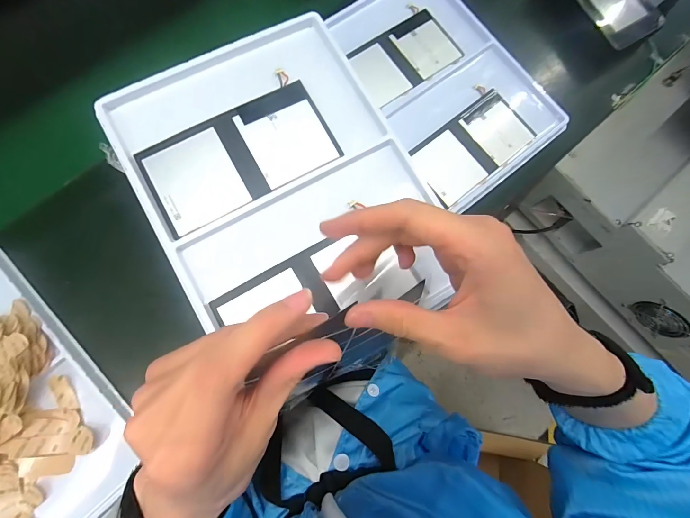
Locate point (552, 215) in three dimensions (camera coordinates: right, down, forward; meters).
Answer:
(0.401, -0.083, 0.616)

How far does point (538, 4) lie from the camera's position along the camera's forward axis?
1.712 feet

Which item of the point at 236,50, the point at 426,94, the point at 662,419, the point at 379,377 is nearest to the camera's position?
the point at 662,419

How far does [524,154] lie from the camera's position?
1.430 feet

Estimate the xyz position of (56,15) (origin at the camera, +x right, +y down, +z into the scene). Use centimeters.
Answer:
(-44.8, -37.7, 49.4)

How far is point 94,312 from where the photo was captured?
15.25 inches

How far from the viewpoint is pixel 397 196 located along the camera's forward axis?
1.022ft

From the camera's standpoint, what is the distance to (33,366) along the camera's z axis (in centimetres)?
34.7

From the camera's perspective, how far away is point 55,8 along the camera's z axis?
1.630ft

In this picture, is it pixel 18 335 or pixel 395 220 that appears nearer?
pixel 395 220

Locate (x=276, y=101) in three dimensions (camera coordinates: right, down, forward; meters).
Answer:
(-0.069, -0.157, 0.318)

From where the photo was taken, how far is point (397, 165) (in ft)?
1.034

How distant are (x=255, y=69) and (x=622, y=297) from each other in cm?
69.8

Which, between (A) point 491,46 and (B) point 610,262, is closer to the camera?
(A) point 491,46

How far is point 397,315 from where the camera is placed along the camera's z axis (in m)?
0.173

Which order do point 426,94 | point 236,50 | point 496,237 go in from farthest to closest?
point 426,94 > point 236,50 > point 496,237

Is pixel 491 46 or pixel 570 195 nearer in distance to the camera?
pixel 491 46

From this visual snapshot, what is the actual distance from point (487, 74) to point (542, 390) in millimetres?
432

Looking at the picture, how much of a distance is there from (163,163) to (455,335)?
0.291 metres

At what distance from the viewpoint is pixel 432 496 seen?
0.276m

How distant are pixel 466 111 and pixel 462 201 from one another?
0.443 ft

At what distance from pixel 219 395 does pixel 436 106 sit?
0.451 metres

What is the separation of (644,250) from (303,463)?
584 millimetres
